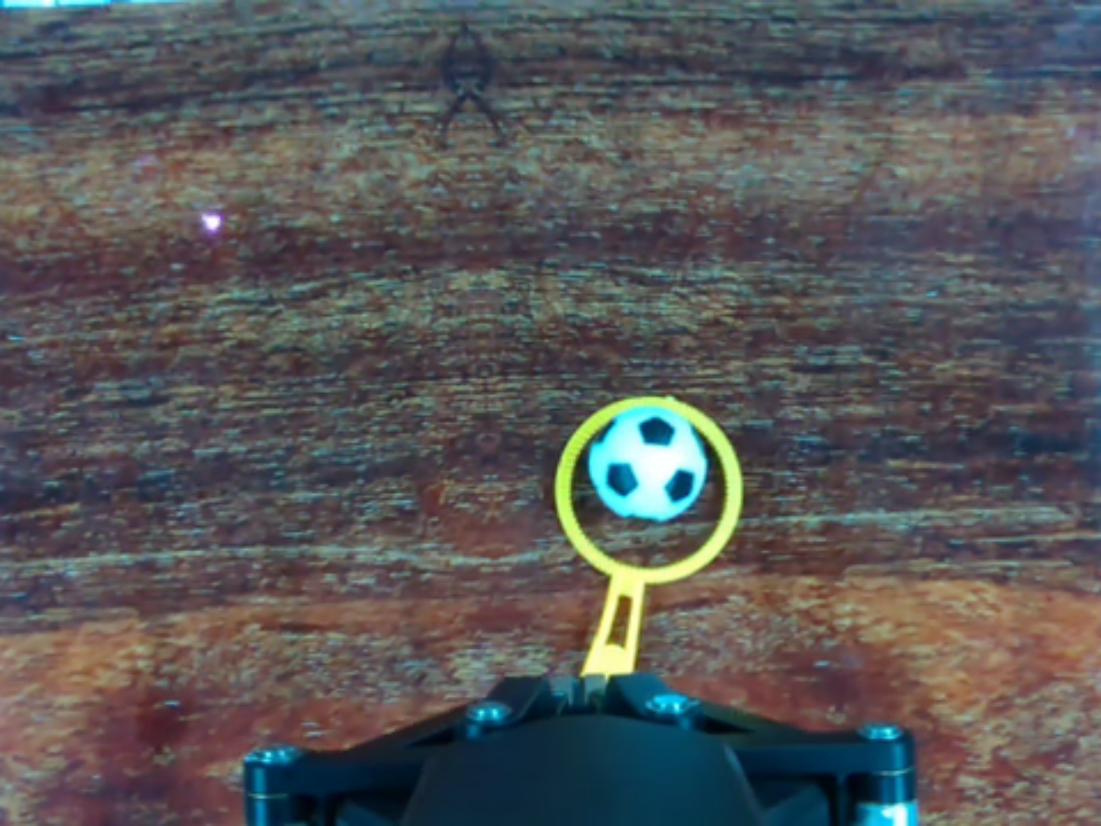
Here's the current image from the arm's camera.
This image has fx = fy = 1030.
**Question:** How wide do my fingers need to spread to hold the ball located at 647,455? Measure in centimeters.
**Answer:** 3.3 cm

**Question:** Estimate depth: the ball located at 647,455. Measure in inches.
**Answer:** 11.6 in

